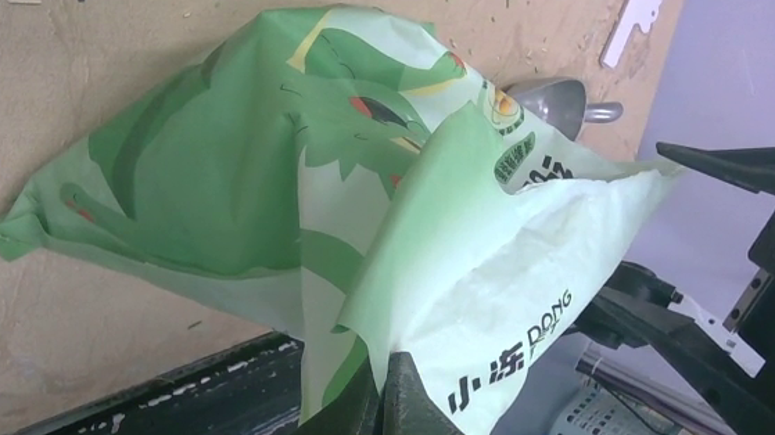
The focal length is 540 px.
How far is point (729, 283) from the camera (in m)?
0.778
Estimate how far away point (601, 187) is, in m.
0.227
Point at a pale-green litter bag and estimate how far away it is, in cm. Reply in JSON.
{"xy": [315, 183], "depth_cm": 17.5}
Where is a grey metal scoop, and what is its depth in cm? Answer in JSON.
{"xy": [558, 100], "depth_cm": 48.7}
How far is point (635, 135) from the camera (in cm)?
73.4
